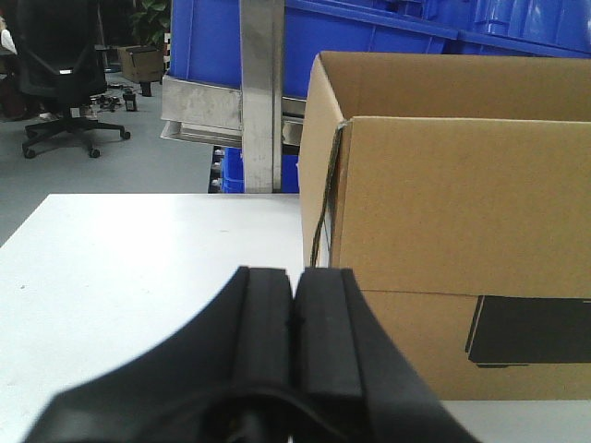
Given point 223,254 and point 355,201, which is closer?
point 355,201

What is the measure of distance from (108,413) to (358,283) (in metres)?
0.30

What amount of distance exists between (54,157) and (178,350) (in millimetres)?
3490

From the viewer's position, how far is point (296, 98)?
0.79 meters

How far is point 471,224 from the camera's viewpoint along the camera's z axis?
1.057 feet

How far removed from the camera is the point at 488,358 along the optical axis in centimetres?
38.9

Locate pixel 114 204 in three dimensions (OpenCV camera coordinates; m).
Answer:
(-0.273, 0.006, 0.735)

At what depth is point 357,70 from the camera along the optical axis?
0.54 metres

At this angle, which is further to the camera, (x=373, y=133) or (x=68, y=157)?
(x=68, y=157)

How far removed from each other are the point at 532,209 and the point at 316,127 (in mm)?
184

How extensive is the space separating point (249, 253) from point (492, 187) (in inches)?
14.88

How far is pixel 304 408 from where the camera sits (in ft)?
0.22

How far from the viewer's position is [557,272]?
0.34 m

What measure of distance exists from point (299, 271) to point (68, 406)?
1.734 feet

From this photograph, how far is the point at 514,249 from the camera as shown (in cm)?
33.2

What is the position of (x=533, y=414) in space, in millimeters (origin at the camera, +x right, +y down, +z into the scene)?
(217, 188, 401)

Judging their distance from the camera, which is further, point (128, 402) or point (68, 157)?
point (68, 157)

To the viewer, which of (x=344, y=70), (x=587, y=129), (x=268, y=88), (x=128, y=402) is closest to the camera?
(x=128, y=402)

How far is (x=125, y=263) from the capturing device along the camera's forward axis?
0.59m

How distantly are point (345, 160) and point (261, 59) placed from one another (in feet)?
1.36

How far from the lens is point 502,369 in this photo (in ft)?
1.30

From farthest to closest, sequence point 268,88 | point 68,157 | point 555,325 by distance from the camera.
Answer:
point 68,157 → point 268,88 → point 555,325

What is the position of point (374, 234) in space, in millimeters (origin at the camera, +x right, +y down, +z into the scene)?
(64, 25, 326)
